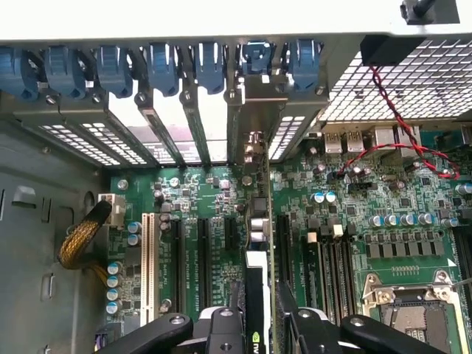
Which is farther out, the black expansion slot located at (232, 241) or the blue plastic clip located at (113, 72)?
the black expansion slot
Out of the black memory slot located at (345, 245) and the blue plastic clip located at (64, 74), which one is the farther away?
the black memory slot
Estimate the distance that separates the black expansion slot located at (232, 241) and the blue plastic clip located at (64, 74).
156 mm
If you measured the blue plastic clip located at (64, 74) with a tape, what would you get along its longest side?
19 mm
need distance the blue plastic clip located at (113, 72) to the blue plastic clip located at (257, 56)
61 mm
